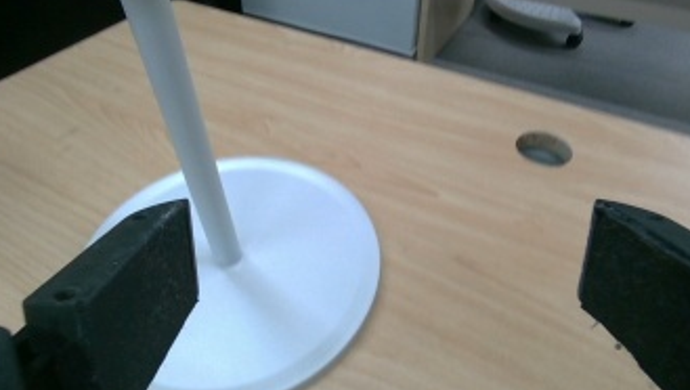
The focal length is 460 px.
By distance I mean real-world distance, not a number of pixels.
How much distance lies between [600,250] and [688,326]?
2.2 centimetres

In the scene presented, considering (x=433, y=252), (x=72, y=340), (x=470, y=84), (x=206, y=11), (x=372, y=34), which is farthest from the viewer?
(x=372, y=34)

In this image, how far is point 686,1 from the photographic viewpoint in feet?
3.722

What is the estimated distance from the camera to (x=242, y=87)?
19.20 inches

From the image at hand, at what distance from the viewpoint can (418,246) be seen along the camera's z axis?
0.334 metres

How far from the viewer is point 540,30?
1898 mm

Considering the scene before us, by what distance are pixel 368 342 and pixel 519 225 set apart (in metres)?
0.151

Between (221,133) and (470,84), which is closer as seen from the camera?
(221,133)

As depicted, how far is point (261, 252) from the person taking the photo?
319 millimetres

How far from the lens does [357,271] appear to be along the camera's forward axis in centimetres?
30.7

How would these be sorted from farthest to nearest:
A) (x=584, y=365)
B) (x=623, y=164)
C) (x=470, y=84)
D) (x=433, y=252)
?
(x=470, y=84) → (x=623, y=164) → (x=433, y=252) → (x=584, y=365)

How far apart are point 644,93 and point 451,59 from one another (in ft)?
2.231

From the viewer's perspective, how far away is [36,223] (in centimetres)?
35.4

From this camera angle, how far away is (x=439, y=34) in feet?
5.588

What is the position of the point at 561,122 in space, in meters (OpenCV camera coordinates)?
(0.209, -0.070, 0.438)

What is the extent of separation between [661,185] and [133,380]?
0.428 meters

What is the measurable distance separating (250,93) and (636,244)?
1.448 feet

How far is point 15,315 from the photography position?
0.974 ft

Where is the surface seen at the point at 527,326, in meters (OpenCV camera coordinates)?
(0.116, 0.083, 0.289)

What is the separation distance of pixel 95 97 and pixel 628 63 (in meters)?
1.856

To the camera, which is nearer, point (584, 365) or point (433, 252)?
point (584, 365)

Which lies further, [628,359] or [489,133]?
[489,133]

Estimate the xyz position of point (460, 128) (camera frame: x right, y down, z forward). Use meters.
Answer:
(0.110, -0.063, 0.433)
